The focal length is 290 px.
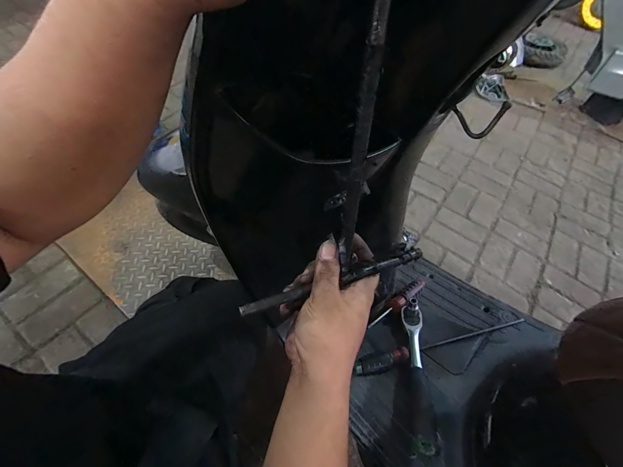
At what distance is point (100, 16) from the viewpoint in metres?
0.142

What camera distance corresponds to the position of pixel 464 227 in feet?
3.918

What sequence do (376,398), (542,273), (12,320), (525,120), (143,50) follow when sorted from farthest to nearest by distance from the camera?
(525,120) > (542,273) > (12,320) > (376,398) > (143,50)

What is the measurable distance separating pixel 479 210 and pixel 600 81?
1083mm

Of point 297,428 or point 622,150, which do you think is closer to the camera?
point 297,428

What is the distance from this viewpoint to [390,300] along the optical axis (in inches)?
24.29

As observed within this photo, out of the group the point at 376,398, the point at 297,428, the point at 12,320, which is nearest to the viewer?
the point at 297,428

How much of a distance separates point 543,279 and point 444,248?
0.360m

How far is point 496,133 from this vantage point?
5.188ft

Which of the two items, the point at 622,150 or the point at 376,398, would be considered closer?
the point at 376,398

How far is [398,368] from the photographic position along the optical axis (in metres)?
0.526

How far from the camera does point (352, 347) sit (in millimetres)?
257

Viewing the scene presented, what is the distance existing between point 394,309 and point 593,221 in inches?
49.02

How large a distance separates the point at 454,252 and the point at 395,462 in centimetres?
80.3

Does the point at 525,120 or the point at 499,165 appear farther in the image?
the point at 525,120

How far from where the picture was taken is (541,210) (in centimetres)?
127.2

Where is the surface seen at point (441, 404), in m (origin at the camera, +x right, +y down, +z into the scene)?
(0.221, 0.293, 0.501)

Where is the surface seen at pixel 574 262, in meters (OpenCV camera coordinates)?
(0.996, 0.111, 1.111)

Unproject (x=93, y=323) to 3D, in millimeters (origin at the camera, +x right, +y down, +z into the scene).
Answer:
(-635, 264, 856)

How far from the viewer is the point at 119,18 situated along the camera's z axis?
14.2cm

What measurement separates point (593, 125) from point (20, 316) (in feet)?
9.147

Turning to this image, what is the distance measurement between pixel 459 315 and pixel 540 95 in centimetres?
207.8

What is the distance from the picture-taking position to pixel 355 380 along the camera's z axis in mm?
532
